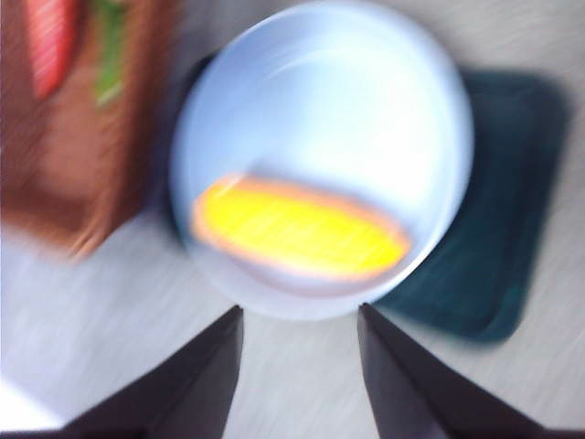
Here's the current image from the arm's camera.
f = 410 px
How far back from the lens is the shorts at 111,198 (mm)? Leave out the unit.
not in this picture
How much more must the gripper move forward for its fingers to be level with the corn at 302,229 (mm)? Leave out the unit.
121
